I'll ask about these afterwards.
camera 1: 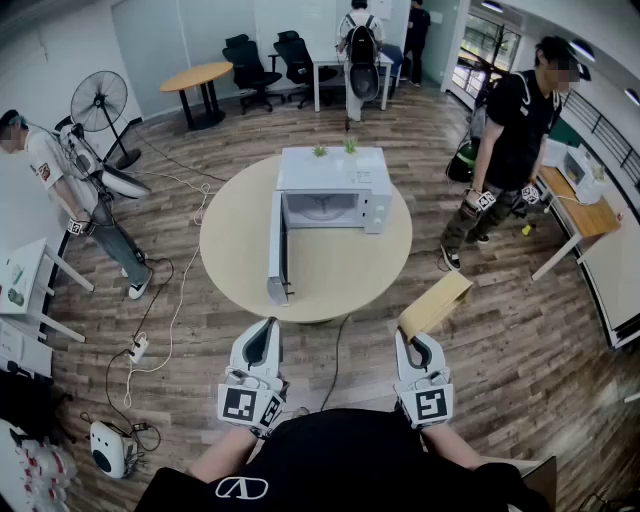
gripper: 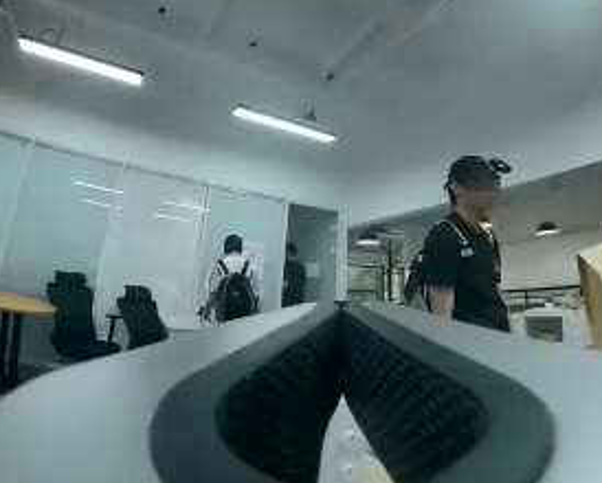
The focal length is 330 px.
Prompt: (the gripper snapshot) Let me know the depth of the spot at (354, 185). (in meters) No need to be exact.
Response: 5.4 m

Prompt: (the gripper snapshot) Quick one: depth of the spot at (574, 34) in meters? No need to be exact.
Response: 2.2 m

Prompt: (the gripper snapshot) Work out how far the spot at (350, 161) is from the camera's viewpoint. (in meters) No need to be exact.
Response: 5.5 m

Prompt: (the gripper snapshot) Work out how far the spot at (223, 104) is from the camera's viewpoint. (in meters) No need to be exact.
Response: 4.5 m

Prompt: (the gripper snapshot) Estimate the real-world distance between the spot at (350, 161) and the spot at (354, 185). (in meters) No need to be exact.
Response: 0.5 m

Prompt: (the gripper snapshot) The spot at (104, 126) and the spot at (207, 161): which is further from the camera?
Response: The spot at (207, 161)

